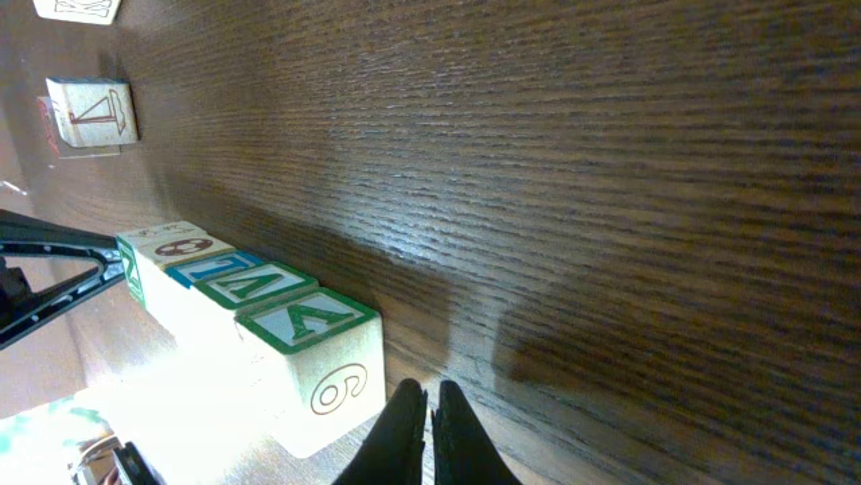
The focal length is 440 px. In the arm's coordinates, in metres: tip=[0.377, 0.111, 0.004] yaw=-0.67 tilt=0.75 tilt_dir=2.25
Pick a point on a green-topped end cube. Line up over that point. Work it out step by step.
Green-topped end cube: at (324, 364)
Where the gripper would land: (462, 377)
Gap right in the picture ~ -0.028 m
Gap up in the picture ~ 0.001 m
Picture right, in the arm's axes = (cos(yaw), sin(yaw)) = (cos(-0.67), sin(-0.67)) = (0.784, -0.621)
Picture up, in the arm's axes = (-sin(yaw), cos(yaw)) = (0.621, 0.784)
Move = gap right * picture right + gap up * picture up = -0.028 * (0.784, -0.621) + 0.001 * (0.621, 0.784) = (-0.021, 0.018) m
New position = tip + move = (0.377, 0.111) + (-0.021, 0.018) = (0.356, 0.129) m
Distance to move = sqrt((-0.021)**2 + 0.018**2) = 0.028 m
Already lined up (within 0.02 m)? 0.028 >= 0.02, so no
